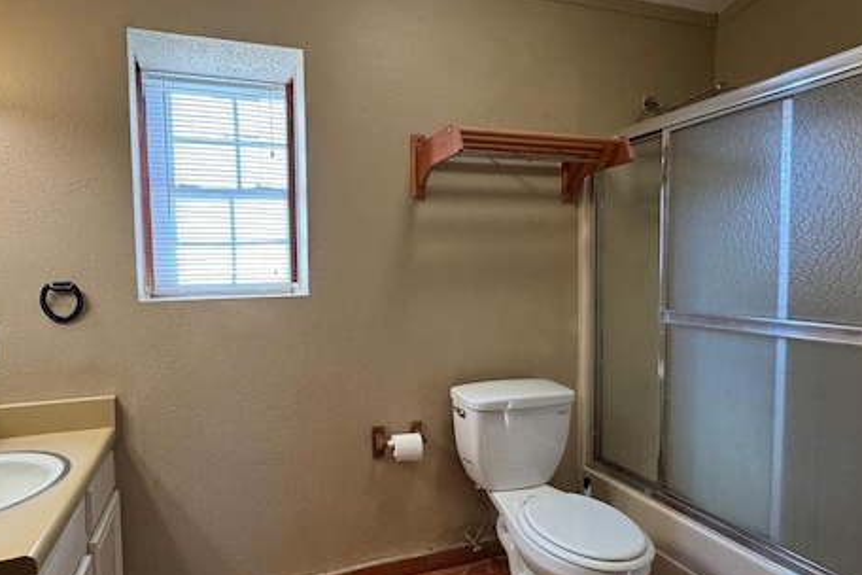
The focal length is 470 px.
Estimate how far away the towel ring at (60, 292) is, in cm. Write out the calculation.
Opposite edges: (38, 303), (87, 303)
Real span ≈ 15.3 cm
Span in pixels = 87 − 38 = 49 px
Distance = focal length × real span ÷ span in pixels = 470 × 15.3 ÷ 49 = 146.8 cm
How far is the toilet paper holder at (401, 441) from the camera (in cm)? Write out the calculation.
Opposite edges: (370, 441), (426, 441)
Real span ≈ 22.1 cm
Span in pixels = 426 − 370 = 56 px
Distance = focal length × real span ÷ span in pixels = 470 × 22.1 ÷ 56 = 185.5 cm
